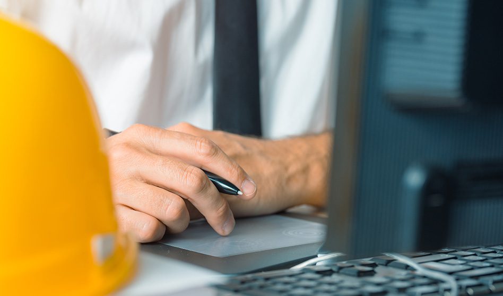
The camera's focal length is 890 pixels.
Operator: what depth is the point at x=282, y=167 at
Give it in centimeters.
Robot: 82.6
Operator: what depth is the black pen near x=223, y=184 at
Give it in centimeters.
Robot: 62.8
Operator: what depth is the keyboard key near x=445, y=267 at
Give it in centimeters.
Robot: 49.5
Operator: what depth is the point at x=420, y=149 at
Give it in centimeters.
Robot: 44.0
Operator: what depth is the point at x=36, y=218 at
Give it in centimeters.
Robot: 42.5
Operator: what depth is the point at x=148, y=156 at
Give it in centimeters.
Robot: 63.8
